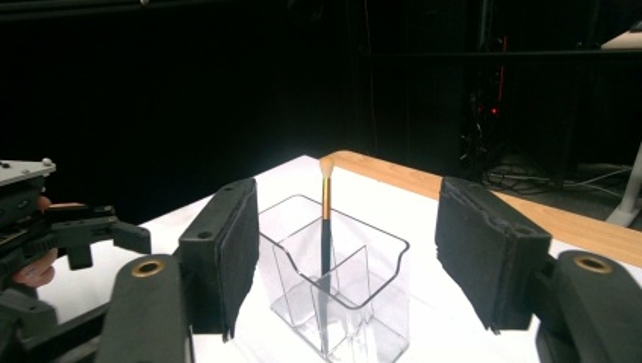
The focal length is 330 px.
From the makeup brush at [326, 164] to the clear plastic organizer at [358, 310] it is 12.5 cm.
